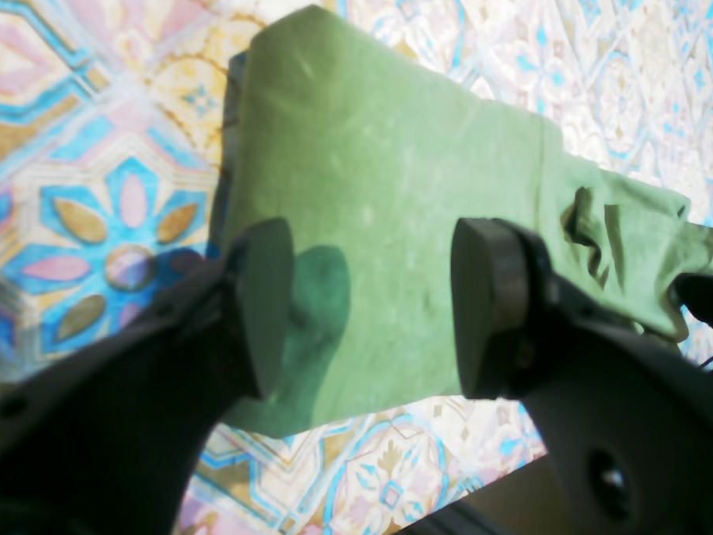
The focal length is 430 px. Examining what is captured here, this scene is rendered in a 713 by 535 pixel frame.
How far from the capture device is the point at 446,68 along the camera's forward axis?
236 mm

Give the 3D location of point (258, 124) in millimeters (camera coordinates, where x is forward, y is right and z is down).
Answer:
(157, -35, -52)

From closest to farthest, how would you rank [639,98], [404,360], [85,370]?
[85,370] < [404,360] < [639,98]

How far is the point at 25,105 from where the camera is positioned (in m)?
0.140

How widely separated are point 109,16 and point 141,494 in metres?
0.154

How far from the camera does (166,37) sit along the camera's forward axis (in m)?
0.160

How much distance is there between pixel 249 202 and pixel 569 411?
127 mm

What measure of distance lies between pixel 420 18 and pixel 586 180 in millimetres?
159

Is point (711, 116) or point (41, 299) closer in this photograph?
point (41, 299)

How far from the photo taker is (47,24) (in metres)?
0.142

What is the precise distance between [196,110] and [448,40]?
147 mm

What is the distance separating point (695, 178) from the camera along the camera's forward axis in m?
0.453

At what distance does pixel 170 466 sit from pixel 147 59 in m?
0.141

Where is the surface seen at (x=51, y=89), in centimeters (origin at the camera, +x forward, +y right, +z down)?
(14.4, -9.7, -5.7)

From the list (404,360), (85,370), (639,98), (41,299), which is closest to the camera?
(85,370)

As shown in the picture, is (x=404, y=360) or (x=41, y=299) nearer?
(x=41, y=299)

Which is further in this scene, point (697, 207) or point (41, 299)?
point (697, 207)

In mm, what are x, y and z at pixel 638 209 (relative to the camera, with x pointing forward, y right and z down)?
(321, 225, -46)

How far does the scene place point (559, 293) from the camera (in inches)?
3.13

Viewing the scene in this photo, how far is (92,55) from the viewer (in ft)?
0.488

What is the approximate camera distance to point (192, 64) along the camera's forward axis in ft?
0.543

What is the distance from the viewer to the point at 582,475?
7.4 centimetres
